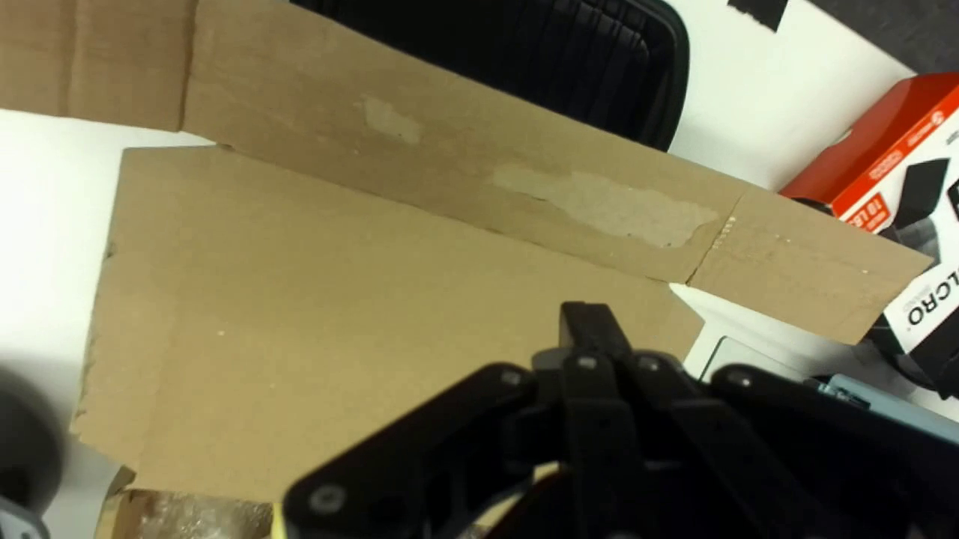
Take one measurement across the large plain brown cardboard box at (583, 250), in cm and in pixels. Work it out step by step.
Actual size ≈ 36.3 cm
Edge pixels: (108, 250), (909, 250)
Size in pixels = 909 - 108 = 801 px
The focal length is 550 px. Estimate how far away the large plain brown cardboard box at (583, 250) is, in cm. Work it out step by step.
Depth = focal length · actual size / size in pixels = 550 · 36.3 / 801 = 24.9 cm
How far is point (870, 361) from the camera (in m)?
0.516
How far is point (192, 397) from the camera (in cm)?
23.1
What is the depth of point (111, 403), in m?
0.223
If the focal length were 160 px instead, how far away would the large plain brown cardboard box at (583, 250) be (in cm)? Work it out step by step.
Depth = focal length · actual size / size in pixels = 160 · 36.3 / 801 = 7.3 cm
